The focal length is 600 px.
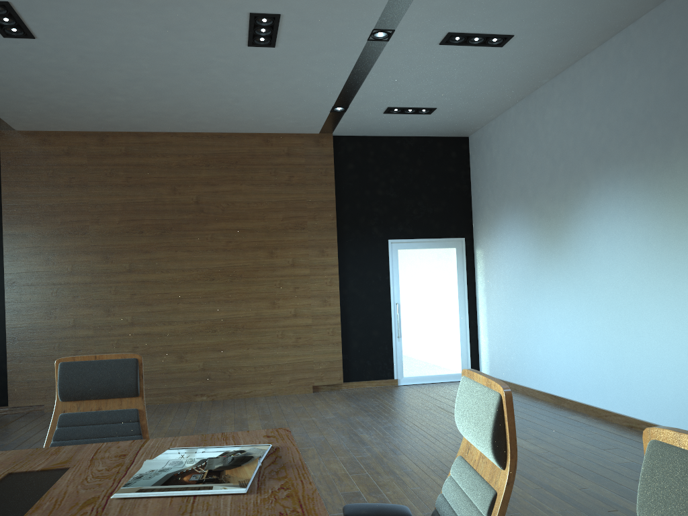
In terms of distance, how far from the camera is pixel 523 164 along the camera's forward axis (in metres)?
7.47

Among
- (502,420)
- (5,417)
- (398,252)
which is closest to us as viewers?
(502,420)

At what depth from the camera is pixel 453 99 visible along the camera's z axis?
7.30 metres

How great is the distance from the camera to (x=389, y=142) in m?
8.88

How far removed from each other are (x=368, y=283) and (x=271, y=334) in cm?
160

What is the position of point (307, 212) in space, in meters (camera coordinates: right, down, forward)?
(-0.52, -1.04, 8.51)

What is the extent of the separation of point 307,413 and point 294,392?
144cm

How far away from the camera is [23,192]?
7.83 meters

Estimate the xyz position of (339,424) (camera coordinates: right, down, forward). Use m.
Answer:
(-0.05, 1.47, 6.31)

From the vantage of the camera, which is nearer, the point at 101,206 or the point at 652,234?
the point at 652,234

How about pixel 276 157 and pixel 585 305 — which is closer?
pixel 585 305

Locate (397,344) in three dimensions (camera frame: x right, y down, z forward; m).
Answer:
(0.79, 0.87, 8.82)

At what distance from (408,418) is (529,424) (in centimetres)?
126

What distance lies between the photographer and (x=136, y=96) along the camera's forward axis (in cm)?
674

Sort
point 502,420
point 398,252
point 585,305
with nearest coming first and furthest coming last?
point 502,420 < point 585,305 < point 398,252

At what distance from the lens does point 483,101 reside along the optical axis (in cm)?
743

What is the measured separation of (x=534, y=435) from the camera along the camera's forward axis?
18.0 feet

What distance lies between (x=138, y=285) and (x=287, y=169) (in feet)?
8.61

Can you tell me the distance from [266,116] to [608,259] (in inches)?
176

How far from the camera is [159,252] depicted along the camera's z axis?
8123mm

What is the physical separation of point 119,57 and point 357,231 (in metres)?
4.10

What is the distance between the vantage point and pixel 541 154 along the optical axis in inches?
277

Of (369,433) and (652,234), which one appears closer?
(652,234)
